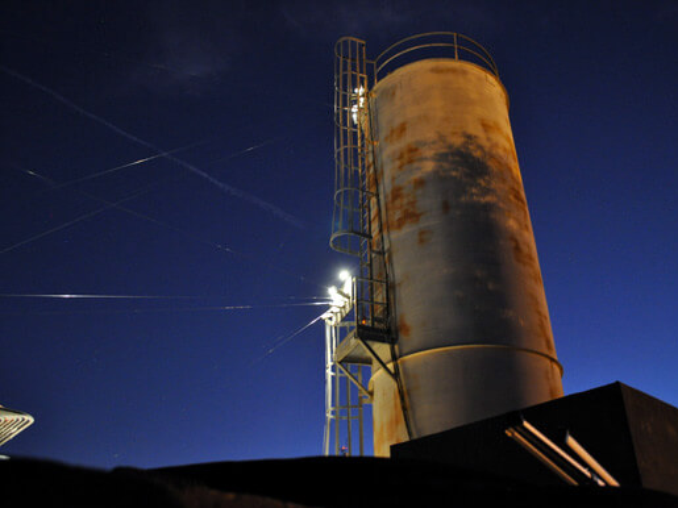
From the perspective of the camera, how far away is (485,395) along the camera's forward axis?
12893 millimetres

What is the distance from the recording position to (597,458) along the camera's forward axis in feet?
23.2

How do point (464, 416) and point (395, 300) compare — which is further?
point (395, 300)

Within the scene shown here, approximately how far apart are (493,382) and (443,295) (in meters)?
2.46

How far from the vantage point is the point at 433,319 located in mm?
14024

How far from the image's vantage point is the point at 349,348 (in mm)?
15793

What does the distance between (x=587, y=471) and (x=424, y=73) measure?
591 inches

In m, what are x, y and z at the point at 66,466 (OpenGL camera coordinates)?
(-0.73, -0.57, -1.48)

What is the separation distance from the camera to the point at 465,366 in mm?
13221

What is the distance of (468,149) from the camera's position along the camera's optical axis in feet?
51.8

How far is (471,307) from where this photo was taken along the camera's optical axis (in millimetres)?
13806

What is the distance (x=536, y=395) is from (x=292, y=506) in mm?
12345

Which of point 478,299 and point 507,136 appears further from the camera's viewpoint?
point 507,136

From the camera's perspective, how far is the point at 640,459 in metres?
6.81

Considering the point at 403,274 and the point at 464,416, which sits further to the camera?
the point at 403,274

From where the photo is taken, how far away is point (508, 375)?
43.3 ft

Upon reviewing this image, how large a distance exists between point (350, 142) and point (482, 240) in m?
6.73

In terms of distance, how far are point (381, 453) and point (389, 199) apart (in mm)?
7158

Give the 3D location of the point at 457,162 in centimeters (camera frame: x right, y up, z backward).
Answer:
(335, 258, -1551)

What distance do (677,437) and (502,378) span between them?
538 centimetres

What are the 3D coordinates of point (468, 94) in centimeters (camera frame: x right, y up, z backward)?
(397, 491, -1686)
